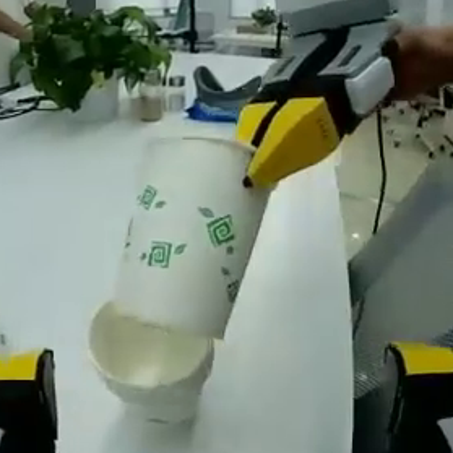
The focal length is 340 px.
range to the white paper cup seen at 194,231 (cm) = 13.8
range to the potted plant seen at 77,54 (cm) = 64.2
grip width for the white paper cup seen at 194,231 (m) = 0.055
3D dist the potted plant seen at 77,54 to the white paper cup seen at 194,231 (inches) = 25.7
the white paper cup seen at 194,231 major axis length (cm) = 8.1
